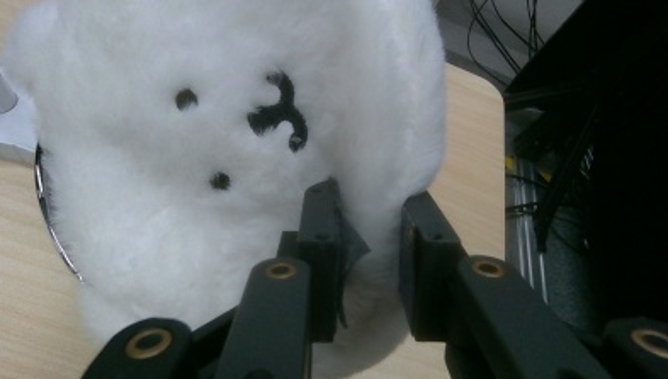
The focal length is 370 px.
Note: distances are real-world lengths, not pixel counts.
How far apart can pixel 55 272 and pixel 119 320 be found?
0.105 meters

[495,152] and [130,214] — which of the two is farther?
[495,152]

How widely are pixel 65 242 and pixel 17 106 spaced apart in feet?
0.466

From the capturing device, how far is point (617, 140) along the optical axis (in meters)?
1.027

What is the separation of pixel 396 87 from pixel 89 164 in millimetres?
93

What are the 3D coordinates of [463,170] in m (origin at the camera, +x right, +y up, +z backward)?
(0.098, 0.014, -0.282)

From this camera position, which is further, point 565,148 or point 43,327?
point 565,148

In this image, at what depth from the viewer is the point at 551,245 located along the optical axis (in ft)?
3.408

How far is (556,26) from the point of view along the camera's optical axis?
164.1cm

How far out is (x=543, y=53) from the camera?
1048 millimetres

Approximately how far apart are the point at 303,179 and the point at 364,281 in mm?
29

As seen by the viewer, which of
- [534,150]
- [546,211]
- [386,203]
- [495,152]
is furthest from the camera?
[534,150]

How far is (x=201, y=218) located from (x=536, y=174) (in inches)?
49.13

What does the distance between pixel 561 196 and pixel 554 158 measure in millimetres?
227

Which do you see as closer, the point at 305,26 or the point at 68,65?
the point at 305,26

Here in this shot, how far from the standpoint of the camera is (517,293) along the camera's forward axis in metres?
0.063

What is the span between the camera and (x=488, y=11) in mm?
1600

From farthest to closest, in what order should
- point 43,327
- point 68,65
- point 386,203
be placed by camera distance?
point 43,327
point 68,65
point 386,203

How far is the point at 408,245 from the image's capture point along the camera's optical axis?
81mm

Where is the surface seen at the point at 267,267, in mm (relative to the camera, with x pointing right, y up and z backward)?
(-12, -14, -68)

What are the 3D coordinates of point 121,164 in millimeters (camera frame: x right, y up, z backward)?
(-64, 8, -109)

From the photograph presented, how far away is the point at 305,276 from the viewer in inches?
2.58

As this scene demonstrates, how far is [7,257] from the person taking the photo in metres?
0.175
